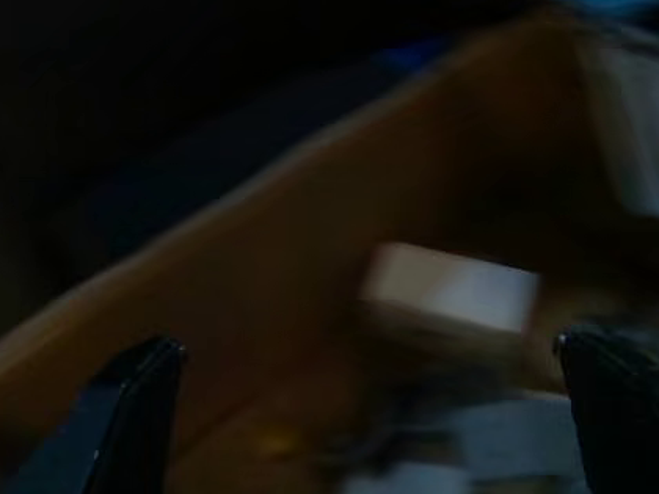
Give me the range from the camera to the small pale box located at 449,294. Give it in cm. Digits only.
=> 37.4
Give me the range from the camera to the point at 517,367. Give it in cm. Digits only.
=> 38.5
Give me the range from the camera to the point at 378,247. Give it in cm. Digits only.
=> 40.4
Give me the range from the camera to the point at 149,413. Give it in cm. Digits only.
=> 9.1
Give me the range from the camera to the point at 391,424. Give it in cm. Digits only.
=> 38.7
